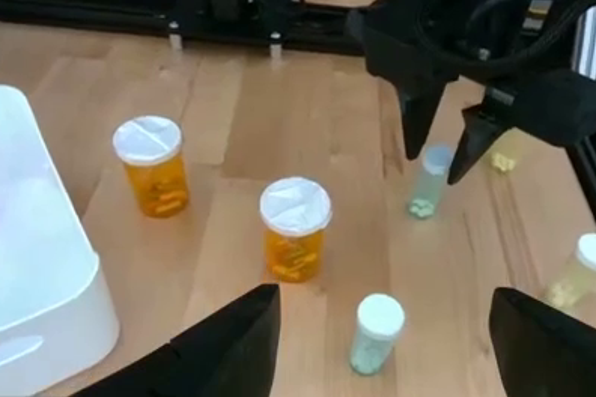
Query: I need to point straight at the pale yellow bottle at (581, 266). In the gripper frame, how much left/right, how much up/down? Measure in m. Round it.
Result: Move 0.15 meters right and 0.08 meters down.
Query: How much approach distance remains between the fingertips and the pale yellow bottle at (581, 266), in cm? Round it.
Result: 20 centimeters in the pointing direction.
